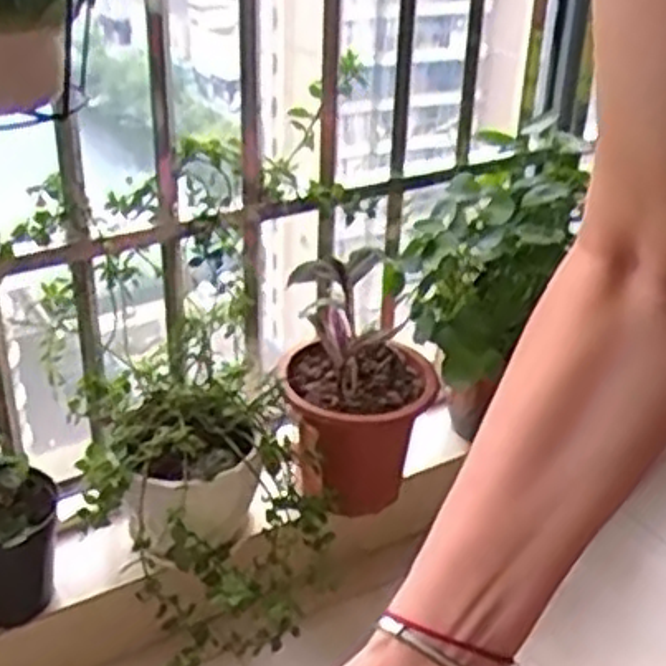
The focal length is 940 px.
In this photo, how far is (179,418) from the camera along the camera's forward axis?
3.412 ft

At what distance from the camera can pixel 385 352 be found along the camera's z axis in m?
1.18

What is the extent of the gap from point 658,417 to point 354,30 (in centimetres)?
80.0

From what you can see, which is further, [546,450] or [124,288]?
[124,288]

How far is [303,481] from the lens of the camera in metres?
1.12

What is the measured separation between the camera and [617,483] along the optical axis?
0.42 meters

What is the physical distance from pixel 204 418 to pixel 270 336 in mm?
143

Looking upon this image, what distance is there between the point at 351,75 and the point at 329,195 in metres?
0.15

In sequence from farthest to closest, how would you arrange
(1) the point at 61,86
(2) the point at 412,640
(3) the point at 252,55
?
(3) the point at 252,55
(1) the point at 61,86
(2) the point at 412,640

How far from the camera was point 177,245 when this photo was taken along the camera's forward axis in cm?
105.8

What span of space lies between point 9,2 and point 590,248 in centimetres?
46.1

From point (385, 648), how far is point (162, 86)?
705mm

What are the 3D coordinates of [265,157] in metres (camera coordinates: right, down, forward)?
(-0.078, -0.202, 1.079)

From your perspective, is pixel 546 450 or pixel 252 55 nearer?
pixel 546 450

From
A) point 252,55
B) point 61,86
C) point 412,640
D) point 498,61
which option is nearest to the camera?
point 412,640

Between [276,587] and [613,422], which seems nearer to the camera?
[613,422]

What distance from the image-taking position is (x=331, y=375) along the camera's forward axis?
45.24 inches

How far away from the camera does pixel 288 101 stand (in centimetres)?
108.8

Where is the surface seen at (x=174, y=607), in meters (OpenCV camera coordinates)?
(-0.173, 0.299, 1.019)

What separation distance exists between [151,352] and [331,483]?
261mm

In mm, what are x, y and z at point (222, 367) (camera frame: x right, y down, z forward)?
(-137, 43, 1151)

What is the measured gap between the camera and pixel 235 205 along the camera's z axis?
1.08m

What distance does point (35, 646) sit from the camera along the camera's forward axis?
3.345 feet
